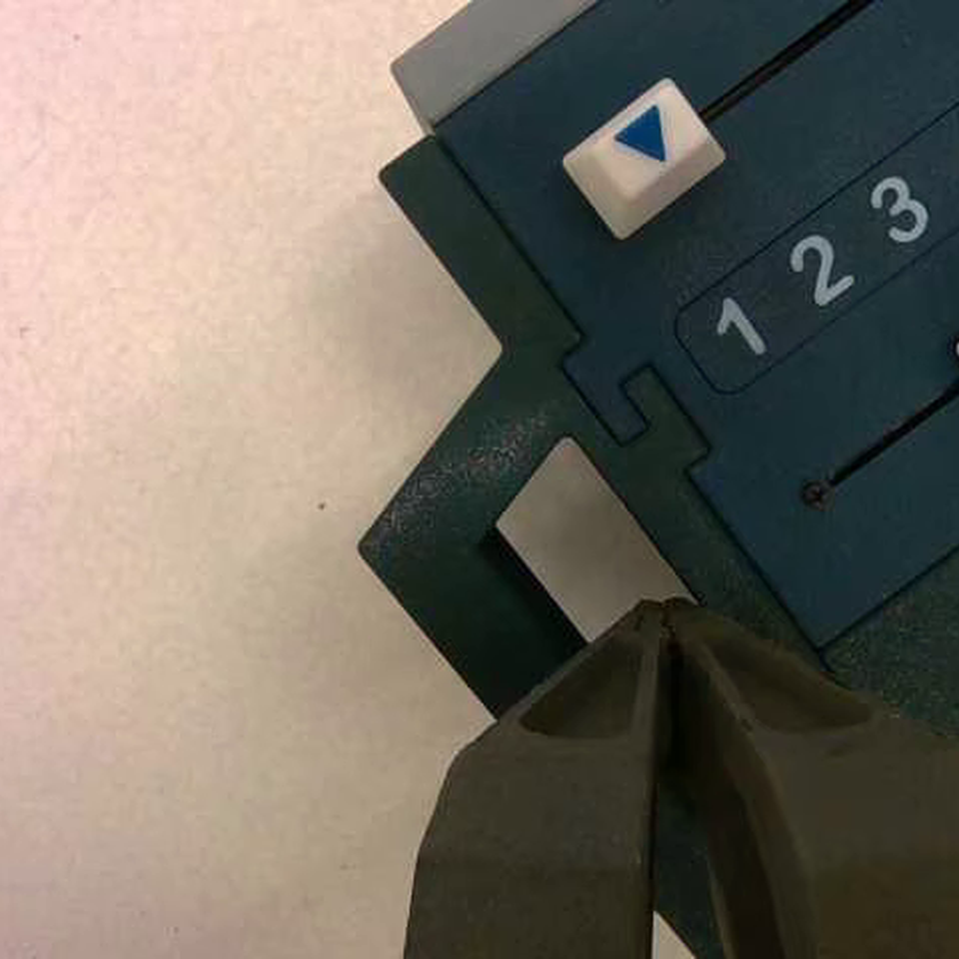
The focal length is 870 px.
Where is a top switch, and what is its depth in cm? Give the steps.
Position in the image: (650, 154)
Edges: (590, 201), (699, 116)
Size in the image = sqrt((699 - 590)^2 + (201 - 116)^2) = 138 px
Physical size: about 1.8 cm
Depth = focal length * physical size / size in the image = 870 * 1.8 / 138 = 11.3 cm
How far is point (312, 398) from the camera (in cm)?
20.4
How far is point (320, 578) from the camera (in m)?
0.210
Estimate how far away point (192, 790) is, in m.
0.215
